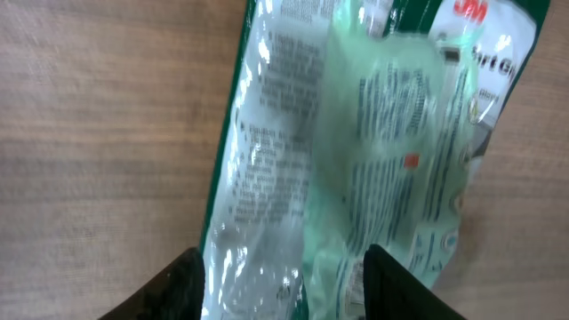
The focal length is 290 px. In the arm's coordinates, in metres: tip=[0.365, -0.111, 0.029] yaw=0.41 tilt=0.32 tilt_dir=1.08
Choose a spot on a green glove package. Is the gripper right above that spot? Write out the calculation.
Green glove package: at (376, 79)
Going straight down, the gripper lands at: (266, 225)
Gap right in the picture ≈ 0.026 m
Gap up in the picture ≈ 0.059 m
Picture right, in the arm's axes = (cos(yaw), sin(yaw)) = (cos(0.41), sin(0.41)) = (0.917, 0.399)
Picture up, in the arm's axes = (-sin(yaw), cos(yaw)) = (-0.399, 0.917)
Move = gap right × picture right + gap up × picture up = 0.026 × (0.917, 0.399) + 0.059 × (-0.399, 0.917) = (0.000, 0.064) m
Target = tip + move = (0.365, -0.111) + (0.000, 0.064) = (0.365, -0.047) m
Length of the move = √(0.000² + 0.064²) = 0.064 m
Lined up (within 0.02 m)? 0.064 ≥ 0.02, so no
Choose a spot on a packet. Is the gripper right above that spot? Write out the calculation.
Packet: at (252, 244)
Going straight down, the gripper lands at: (266, 225)
Gap right in the picture ≈ -0.006 m
Gap up in the picture ≈ -0.007 m
Picture right, in the arm's axes = (cos(yaw), sin(yaw)) = (cos(0.41), sin(0.41)) = (0.917, 0.399)
Picture up, in the arm's axes = (-sin(yaw), cos(yaw)) = (-0.399, 0.917)
Move = gap right × picture right + gap up × picture up = -0.006 × (0.917, 0.399) + (-0.007) × (-0.399, 0.917) = (-0.003, -0.009) m
Target = tip + move = (0.365, -0.111) + (-0.003, -0.009) = (0.362, -0.120) m
Length of the move = √((-0.003)² + (-0.009)²) = 0.009 m
Lined up (within 0.02 m)? 0.009 < 0.02, so yes
